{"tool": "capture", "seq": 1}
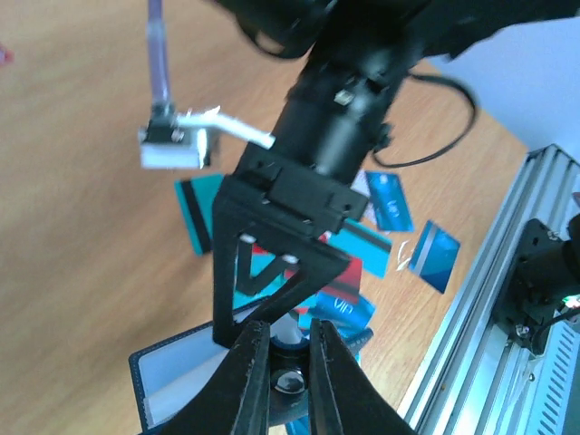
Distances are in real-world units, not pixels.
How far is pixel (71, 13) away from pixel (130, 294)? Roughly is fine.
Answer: 35 centimetres
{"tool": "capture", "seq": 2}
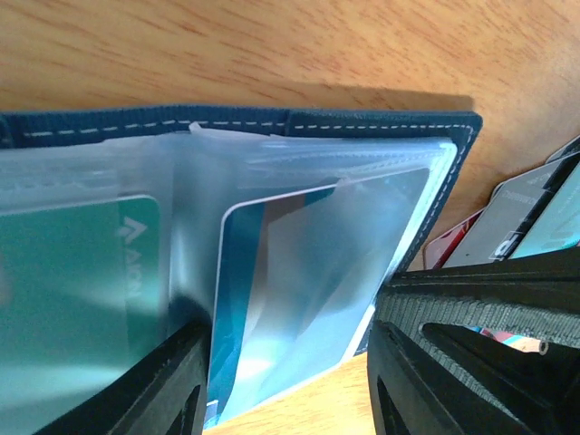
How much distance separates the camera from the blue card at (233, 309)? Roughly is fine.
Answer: 8 centimetres
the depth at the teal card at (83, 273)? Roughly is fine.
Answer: 7 centimetres
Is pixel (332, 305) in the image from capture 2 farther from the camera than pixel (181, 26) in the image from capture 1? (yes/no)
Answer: No
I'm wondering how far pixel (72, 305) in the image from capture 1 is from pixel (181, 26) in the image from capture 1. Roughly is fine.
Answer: 38 centimetres
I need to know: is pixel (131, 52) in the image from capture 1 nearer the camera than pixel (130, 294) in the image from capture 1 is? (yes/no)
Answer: No
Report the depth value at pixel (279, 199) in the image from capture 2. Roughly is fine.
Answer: 7 centimetres
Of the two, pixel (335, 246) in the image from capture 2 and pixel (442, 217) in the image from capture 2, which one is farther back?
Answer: Pixel (442, 217) in the image from capture 2
